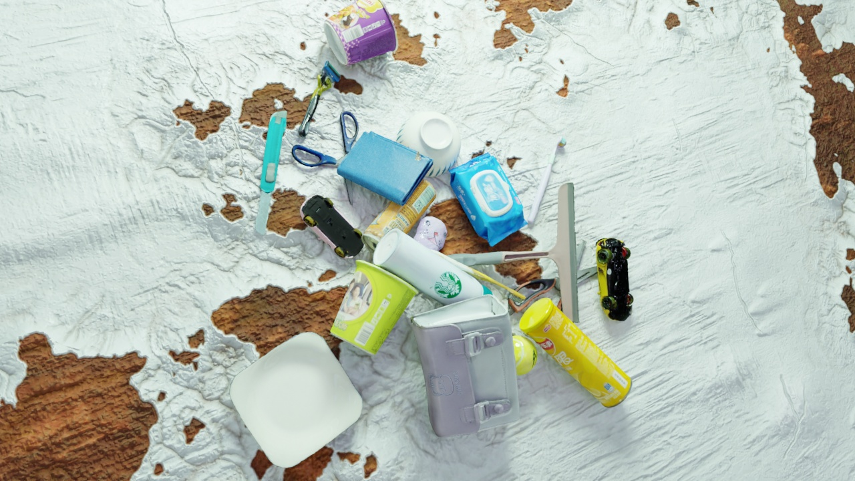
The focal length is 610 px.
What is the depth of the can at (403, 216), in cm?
102.9
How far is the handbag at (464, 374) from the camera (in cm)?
95.5
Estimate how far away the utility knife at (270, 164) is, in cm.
101.3
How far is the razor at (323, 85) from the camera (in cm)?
106.1
